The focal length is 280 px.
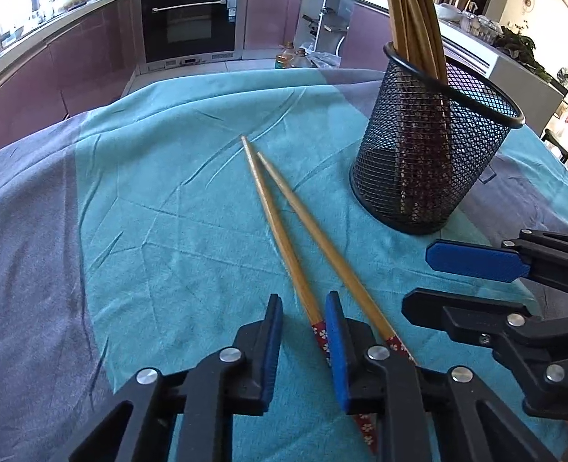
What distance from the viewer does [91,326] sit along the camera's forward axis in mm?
110

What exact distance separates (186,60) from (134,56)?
0.466 m

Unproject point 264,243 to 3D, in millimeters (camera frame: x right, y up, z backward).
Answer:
(-10, -7, -149)

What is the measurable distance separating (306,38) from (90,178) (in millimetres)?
2017

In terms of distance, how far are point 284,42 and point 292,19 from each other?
0.883 ft

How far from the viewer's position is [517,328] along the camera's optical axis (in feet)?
0.210

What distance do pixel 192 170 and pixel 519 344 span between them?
0.647ft

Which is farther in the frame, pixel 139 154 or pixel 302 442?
pixel 139 154

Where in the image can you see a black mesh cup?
[425,153]

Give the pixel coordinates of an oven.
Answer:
(190, 18)

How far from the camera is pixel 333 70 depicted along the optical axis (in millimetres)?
278

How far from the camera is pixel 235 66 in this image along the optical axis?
6.398 feet

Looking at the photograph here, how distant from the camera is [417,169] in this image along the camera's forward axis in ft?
0.419

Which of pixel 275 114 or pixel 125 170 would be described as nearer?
pixel 125 170

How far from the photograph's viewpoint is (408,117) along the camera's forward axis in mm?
115

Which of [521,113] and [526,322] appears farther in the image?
[521,113]

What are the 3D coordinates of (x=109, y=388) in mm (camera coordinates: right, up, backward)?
(-82, -72, -93)

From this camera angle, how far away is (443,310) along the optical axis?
9.2cm

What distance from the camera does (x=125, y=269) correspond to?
132 mm
